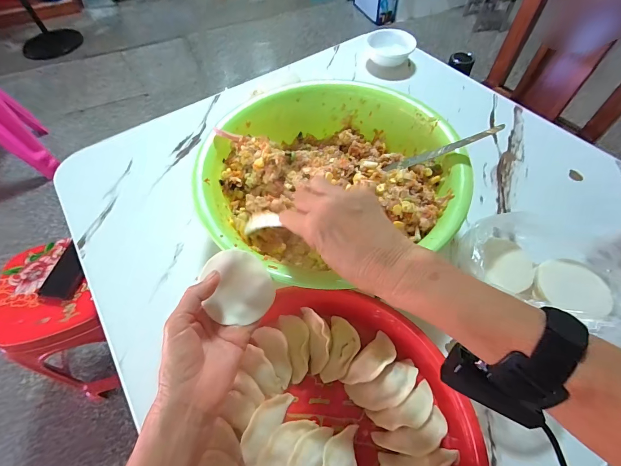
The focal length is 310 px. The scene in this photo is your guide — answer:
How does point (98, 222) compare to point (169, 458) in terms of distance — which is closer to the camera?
point (169, 458)

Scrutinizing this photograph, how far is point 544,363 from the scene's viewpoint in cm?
19.5

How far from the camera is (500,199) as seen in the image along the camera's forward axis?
1.584 ft

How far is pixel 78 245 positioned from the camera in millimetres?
466

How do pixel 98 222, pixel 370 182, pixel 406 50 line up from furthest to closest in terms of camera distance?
pixel 406 50
pixel 98 222
pixel 370 182

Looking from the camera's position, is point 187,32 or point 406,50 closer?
point 406,50

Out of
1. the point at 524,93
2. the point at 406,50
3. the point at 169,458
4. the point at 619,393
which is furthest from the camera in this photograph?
the point at 524,93

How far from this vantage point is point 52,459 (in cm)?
87.7

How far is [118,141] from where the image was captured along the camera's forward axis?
569 millimetres

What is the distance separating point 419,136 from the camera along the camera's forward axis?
0.453 metres

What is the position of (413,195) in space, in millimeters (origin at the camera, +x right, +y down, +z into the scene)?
(124, -45, 379)

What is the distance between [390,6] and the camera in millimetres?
1847

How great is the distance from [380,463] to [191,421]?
0.617 ft

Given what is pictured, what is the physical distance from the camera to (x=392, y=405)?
32.3 centimetres

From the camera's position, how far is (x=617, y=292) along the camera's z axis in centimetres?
35.5

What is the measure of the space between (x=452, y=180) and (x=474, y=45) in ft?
5.940

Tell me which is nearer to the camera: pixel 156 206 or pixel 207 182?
pixel 207 182

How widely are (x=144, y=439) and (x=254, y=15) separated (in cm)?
228.0

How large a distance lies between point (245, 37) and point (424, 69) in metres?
1.599

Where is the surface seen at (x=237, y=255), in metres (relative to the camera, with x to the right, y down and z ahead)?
(-0.074, 0.023, 0.315)

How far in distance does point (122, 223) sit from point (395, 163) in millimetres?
424

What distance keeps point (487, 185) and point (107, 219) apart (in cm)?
59.7

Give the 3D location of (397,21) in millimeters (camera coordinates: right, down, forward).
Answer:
(518, -1263, 1874)
